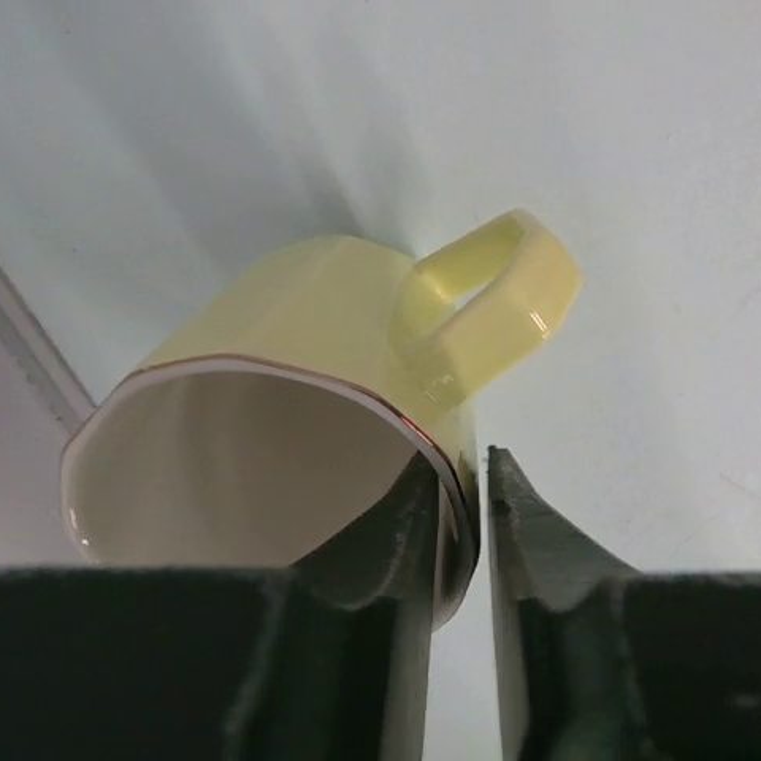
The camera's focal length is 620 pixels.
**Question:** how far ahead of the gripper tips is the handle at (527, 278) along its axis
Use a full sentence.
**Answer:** Along where the gripper points, the separation between its tips and the handle is 9 mm.

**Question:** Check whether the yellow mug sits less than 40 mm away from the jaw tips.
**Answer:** No.

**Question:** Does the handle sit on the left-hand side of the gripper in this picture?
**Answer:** No.

